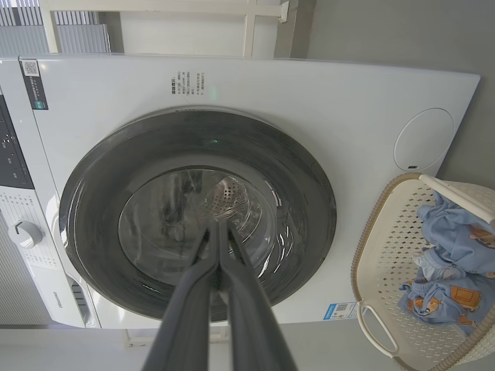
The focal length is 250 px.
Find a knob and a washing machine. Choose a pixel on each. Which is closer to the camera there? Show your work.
Knob: at (24, 232), depth ≈ 42.8 cm
Washing machine: at (136, 146), depth ≈ 34.3 cm
Depths: 34.3 < 42.8
Closer to the camera: washing machine
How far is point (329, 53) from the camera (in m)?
0.813
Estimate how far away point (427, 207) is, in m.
0.360
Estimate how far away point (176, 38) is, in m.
1.125
